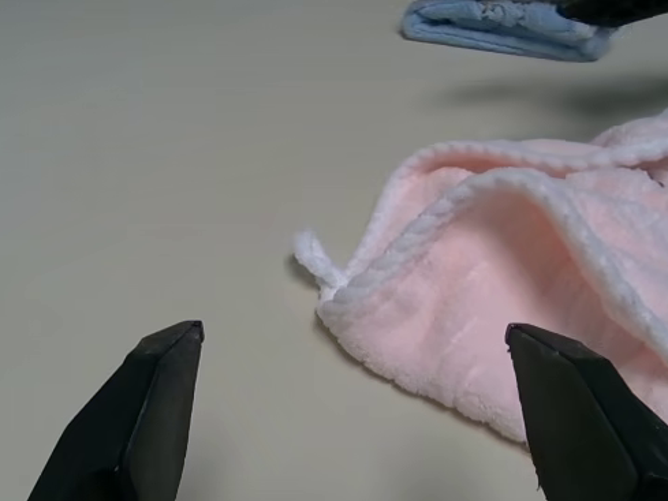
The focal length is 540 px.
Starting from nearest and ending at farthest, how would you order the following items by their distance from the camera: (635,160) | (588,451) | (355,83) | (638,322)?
(588,451)
(638,322)
(635,160)
(355,83)

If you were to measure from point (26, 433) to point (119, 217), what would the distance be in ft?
0.46

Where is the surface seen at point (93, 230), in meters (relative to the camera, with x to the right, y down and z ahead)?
(-0.133, -0.011, 0.292)

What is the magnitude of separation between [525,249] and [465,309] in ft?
0.10

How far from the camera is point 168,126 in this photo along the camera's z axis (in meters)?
0.39

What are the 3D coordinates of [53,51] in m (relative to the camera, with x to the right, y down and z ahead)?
(-0.275, -0.196, 0.523)

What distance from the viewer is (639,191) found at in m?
0.23

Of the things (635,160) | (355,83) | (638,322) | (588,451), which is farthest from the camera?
(355,83)

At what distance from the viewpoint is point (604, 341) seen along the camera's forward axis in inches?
7.51

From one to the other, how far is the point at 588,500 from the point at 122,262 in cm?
24.0

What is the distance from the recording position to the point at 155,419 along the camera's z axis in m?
0.09

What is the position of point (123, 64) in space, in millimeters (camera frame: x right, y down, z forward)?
(-192, -169, 489)

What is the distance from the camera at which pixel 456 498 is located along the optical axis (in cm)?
17.5

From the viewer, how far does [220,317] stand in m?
0.24

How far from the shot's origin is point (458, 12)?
48.8cm

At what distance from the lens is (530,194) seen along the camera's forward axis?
0.19 m

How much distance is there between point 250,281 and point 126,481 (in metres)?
0.18

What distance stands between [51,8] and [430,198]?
1.936 ft

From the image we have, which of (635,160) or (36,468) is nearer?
(36,468)

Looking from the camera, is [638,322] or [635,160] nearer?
[638,322]

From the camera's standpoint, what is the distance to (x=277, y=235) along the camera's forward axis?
0.29m

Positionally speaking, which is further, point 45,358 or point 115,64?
point 115,64

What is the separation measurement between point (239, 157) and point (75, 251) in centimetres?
12.2
